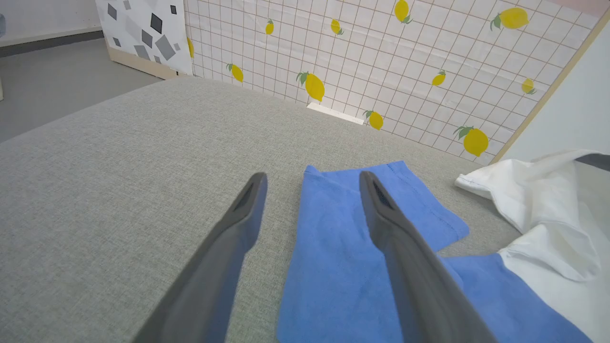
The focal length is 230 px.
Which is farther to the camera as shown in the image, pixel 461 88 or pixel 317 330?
pixel 461 88

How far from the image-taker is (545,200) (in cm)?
25.3

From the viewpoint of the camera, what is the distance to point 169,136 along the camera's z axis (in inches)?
10.61

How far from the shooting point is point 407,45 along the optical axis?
72.1cm

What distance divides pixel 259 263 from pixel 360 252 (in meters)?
0.075

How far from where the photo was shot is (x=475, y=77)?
27.44 inches

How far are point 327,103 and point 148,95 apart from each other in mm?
673

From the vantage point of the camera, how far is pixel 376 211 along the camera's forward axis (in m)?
0.088

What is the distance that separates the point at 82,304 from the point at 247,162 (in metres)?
0.163

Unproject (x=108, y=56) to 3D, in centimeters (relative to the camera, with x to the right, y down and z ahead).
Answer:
(-111.5, -60.9, 128.6)

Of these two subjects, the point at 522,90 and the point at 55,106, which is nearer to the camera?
the point at 522,90

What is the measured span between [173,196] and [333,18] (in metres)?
0.771

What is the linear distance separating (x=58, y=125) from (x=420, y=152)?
47.4 cm

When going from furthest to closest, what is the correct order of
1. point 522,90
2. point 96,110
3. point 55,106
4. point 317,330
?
point 55,106, point 522,90, point 96,110, point 317,330

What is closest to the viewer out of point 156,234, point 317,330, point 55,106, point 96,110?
point 317,330

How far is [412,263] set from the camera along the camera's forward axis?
2.61 inches

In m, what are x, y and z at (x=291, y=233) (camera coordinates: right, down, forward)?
(-0.010, 0.058, 0.190)

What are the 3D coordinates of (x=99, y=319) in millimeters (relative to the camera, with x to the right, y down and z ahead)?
(-119, 91, 127)

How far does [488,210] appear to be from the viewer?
256 mm

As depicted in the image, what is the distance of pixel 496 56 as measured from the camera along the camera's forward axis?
651mm

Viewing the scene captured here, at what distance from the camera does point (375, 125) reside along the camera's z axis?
89.7 centimetres

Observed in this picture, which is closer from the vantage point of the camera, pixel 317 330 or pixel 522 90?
pixel 317 330

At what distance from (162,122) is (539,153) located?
1.228 m
